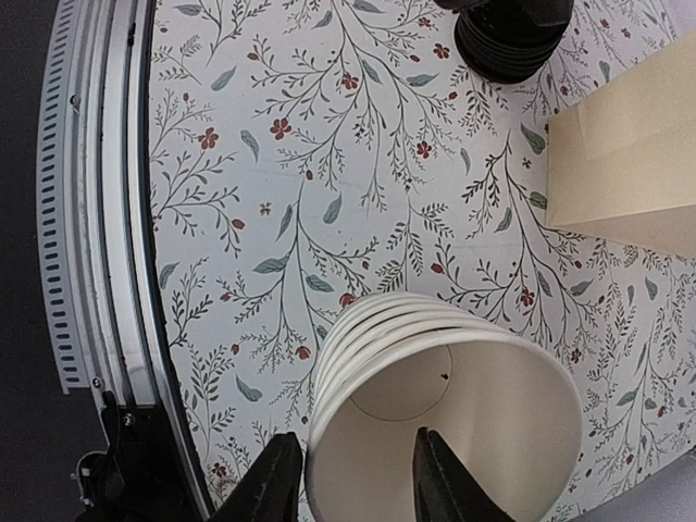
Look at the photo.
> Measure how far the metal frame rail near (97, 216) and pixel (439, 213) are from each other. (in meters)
Approx. 0.305 m.
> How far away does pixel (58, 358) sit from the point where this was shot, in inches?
Approx. 10.9 in.
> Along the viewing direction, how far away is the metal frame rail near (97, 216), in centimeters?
Approx. 28.1 cm.
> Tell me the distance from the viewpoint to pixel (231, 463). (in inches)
Approx. 11.5 in.
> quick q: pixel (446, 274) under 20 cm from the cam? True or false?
False.
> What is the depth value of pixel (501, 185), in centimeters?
Approx. 31.0 cm.
